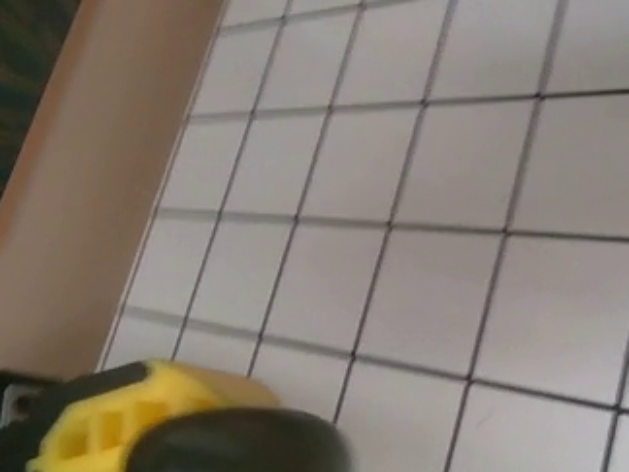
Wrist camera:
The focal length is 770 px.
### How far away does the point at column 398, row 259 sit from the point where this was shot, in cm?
55.1 centimeters.

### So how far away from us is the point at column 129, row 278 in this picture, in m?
0.771 meters.

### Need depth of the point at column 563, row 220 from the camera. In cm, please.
47.1 centimeters.

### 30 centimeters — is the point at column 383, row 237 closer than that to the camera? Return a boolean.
False

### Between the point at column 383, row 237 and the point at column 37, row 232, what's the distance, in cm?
37.5 centimeters.

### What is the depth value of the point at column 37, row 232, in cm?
77.4 centimeters.

